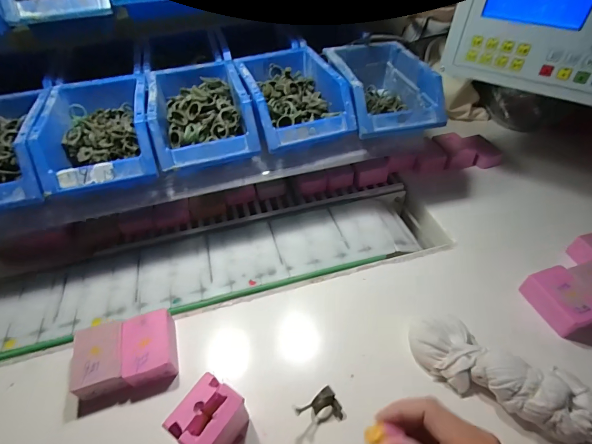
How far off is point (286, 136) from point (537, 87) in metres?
0.322

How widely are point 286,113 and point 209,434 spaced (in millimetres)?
378

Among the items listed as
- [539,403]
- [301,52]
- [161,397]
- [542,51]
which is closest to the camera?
[539,403]

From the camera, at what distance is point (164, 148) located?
0.399 m

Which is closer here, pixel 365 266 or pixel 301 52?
pixel 365 266

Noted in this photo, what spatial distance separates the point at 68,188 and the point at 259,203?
26.3cm

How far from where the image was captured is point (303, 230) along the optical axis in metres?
0.505

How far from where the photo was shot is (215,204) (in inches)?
21.14

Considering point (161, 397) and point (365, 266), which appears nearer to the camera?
point (161, 397)

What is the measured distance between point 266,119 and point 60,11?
0.951 feet

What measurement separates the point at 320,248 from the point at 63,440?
34.9 cm

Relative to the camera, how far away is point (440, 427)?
0.791 ft

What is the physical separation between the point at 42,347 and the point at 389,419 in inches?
15.50

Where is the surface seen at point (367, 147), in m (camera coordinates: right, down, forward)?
(0.100, -0.105, 0.471)

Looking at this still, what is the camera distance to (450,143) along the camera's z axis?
607mm

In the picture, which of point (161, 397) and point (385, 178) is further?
point (385, 178)

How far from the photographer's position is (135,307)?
1.382 feet

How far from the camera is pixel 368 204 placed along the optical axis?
545 millimetres

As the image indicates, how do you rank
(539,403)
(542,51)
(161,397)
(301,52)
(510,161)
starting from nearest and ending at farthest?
(539,403) → (161,397) → (542,51) → (301,52) → (510,161)

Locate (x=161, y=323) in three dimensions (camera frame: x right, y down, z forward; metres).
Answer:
(-0.151, 0.114, 0.380)

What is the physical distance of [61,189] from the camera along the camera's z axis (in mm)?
381

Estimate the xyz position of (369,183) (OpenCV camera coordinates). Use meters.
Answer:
(0.125, -0.065, 0.574)

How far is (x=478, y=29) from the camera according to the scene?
424mm
